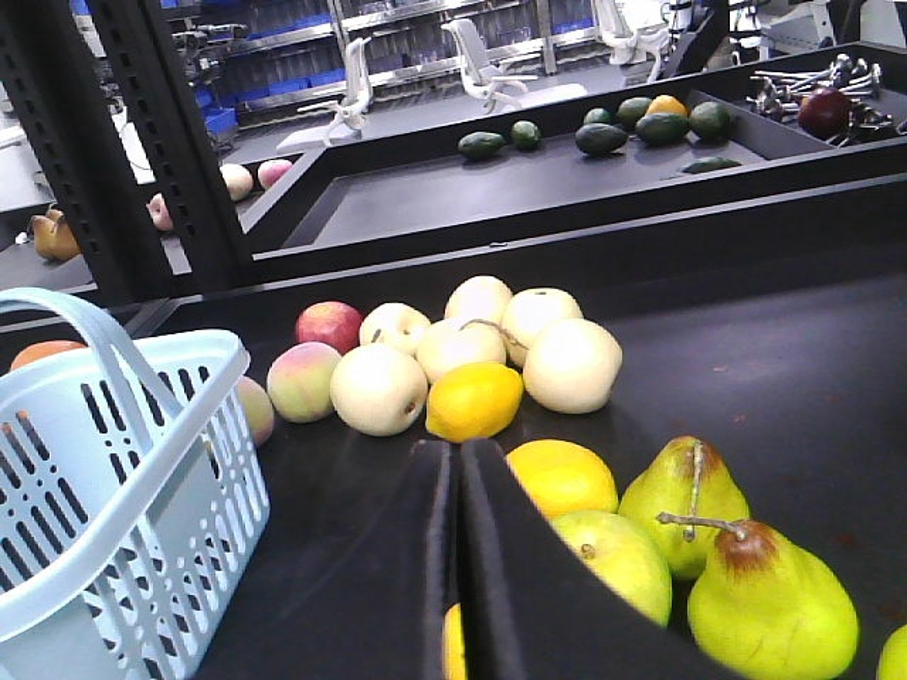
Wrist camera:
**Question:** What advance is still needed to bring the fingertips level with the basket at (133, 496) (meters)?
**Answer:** 0.200 m

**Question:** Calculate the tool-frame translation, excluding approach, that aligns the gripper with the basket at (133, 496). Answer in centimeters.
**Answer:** Left 15.8 cm and down 14.1 cm

